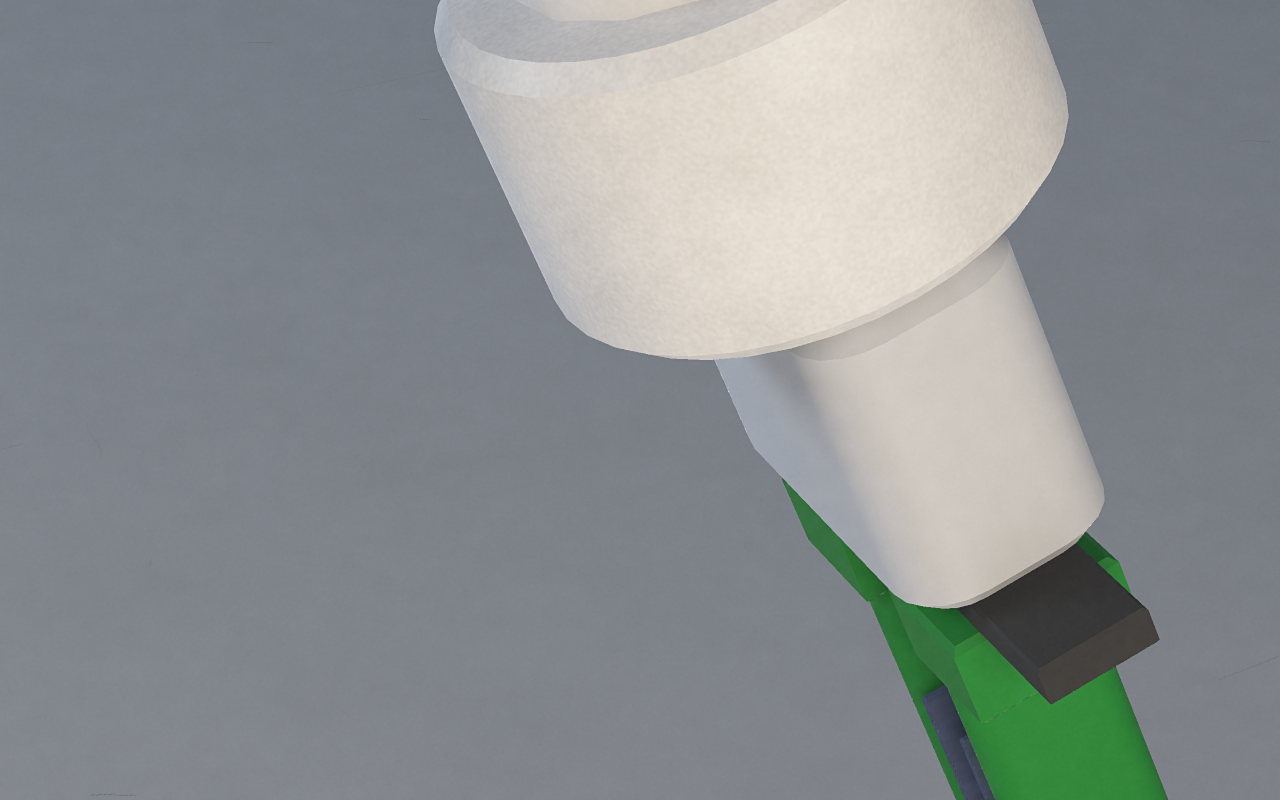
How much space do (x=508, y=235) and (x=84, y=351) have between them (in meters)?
0.21

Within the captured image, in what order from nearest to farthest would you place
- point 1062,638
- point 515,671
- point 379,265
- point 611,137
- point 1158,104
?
point 611,137
point 1062,638
point 515,671
point 379,265
point 1158,104

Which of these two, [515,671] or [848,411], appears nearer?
[848,411]

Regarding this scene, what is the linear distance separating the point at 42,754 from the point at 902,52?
73.9cm

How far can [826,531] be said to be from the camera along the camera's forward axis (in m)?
0.53

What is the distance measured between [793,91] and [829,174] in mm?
12

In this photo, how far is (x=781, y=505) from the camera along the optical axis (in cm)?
131.5

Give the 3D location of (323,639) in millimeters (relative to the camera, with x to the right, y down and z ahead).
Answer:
(-103, 78, 1212)

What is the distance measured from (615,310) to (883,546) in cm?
4.8

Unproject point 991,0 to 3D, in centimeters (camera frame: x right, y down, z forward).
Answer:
(4.3, -4.9, 45.5)

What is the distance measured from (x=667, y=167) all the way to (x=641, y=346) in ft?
0.10

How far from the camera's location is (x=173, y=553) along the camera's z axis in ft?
4.17

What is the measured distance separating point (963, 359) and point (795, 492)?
0.239 ft

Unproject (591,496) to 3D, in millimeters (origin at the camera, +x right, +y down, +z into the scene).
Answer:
(-17, 34, 1321)

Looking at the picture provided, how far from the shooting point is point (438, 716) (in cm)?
116.3

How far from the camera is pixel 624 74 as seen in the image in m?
0.44

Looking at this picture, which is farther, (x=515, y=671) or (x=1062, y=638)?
(x=515, y=671)

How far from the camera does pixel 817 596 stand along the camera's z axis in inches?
49.08

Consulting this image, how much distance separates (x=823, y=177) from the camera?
446 millimetres

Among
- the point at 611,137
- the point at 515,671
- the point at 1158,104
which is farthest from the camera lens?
the point at 1158,104

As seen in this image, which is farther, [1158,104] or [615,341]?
[1158,104]

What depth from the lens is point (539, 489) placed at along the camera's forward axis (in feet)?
4.35

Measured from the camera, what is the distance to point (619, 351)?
145.0cm
